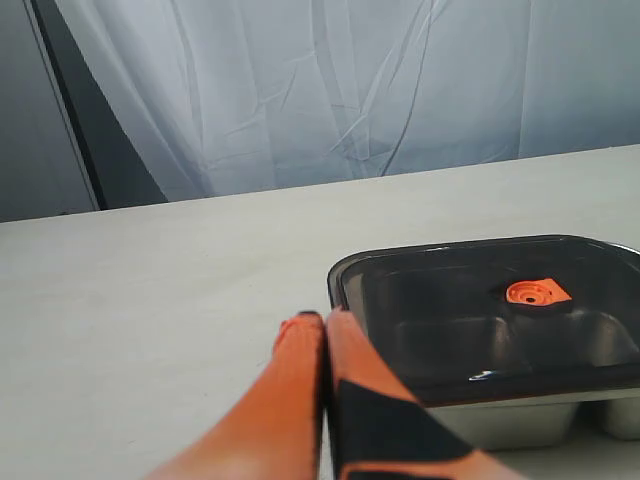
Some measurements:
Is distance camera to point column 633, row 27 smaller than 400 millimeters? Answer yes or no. no
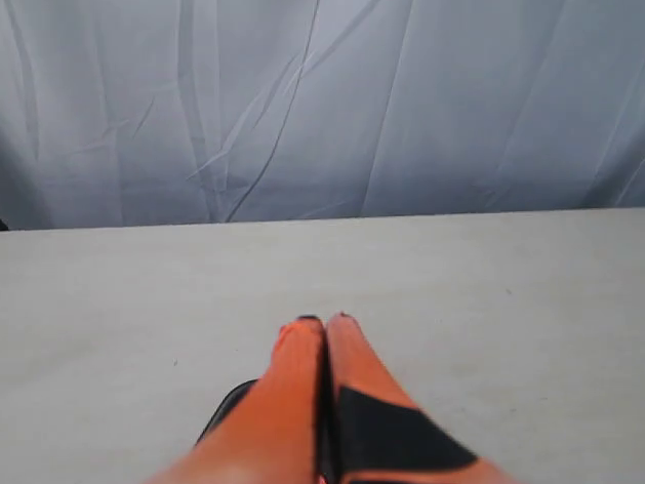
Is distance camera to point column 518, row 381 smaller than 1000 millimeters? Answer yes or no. yes
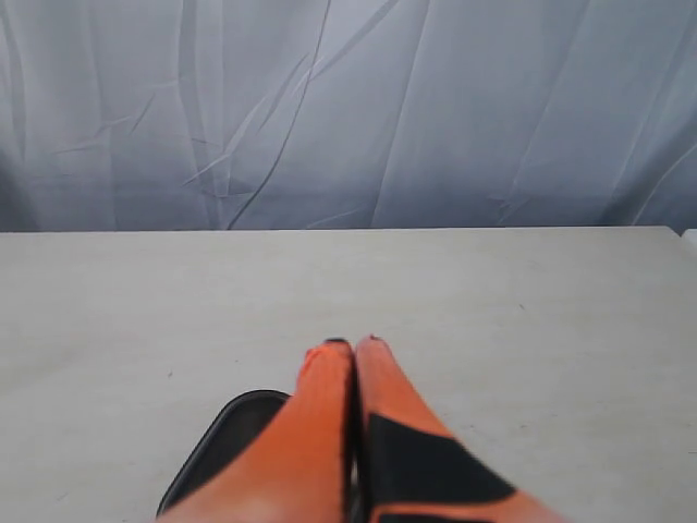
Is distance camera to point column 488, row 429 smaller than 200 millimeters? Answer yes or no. no
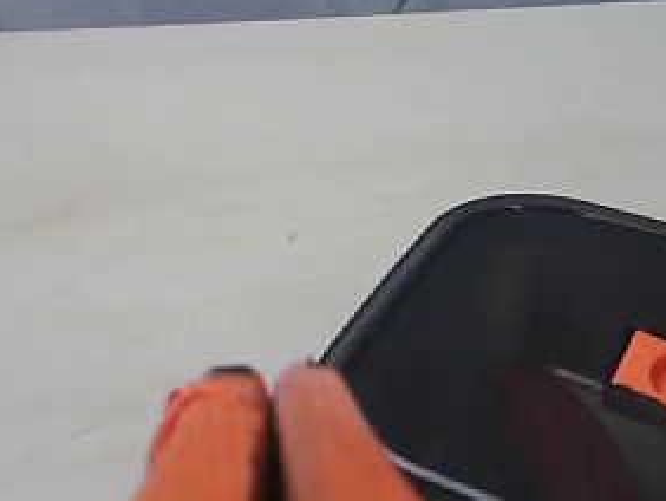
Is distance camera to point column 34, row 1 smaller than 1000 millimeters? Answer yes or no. yes
